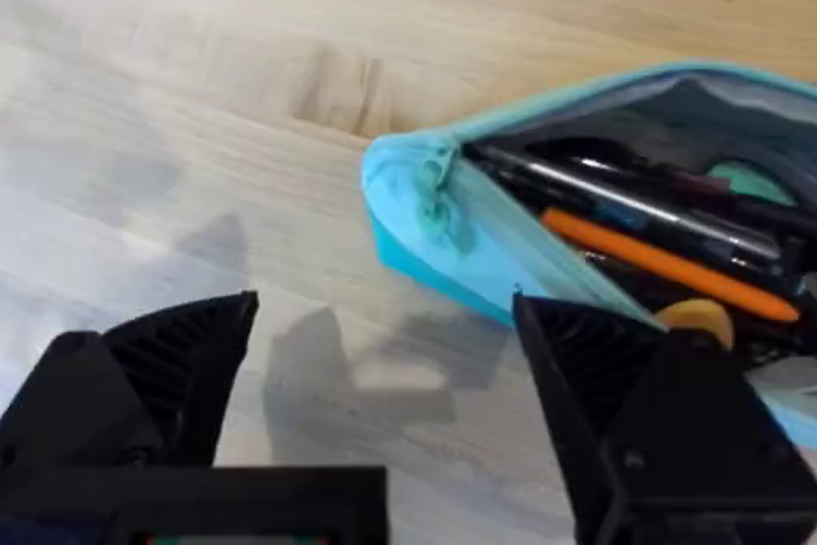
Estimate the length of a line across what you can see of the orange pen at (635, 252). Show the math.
Real span ≈ 11.2 cm
Opposite edges: (543, 215), (797, 318)
Apparent span = √((797 − 543)² + (318 − 215)²) = 274 px
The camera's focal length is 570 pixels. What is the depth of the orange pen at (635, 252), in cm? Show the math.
Depth = focal length × real span ÷ apparent span = 570 × 11.2 ÷ 274 = 23.3 cm
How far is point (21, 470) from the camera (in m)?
0.107
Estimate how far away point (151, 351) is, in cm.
15.0
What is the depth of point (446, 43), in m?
0.315
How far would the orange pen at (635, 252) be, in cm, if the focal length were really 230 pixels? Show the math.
Depth = focal length × real span ÷ apparent span = 230 × 11.2 ÷ 274 = 9.4 cm
